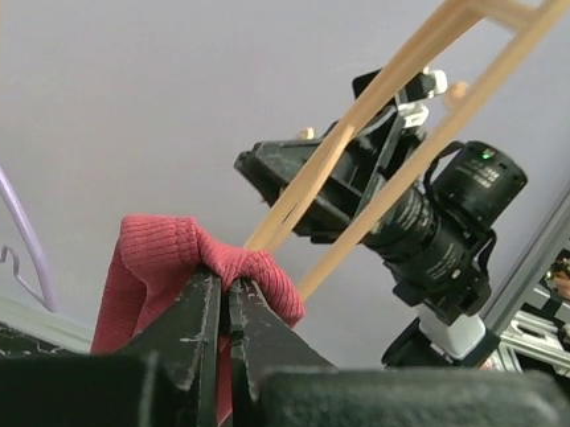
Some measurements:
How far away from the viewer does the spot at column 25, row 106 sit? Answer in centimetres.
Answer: 76.3
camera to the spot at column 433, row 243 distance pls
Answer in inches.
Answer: 16.0
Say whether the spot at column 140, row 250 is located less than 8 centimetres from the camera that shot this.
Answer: Nope.
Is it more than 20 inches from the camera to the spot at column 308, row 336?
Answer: Yep.
